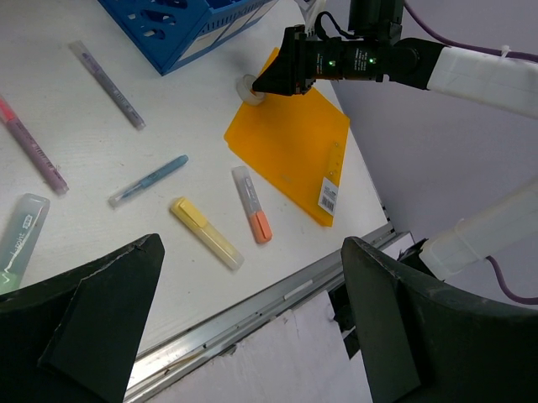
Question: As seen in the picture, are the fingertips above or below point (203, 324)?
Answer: above

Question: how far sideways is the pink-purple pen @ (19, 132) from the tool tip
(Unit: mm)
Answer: 226 mm left

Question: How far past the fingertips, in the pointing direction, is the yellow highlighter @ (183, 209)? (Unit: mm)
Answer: roughly 164 mm

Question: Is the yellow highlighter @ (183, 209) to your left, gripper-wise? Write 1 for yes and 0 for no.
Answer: 1

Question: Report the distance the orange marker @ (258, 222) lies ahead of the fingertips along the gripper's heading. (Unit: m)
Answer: roughly 0.202 m

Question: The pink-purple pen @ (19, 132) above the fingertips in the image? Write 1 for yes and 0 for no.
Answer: 1

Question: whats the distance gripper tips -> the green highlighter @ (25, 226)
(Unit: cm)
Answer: roughly 25.3 cm

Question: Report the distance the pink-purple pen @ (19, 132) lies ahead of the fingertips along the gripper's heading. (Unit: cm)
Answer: roughly 16.5 cm

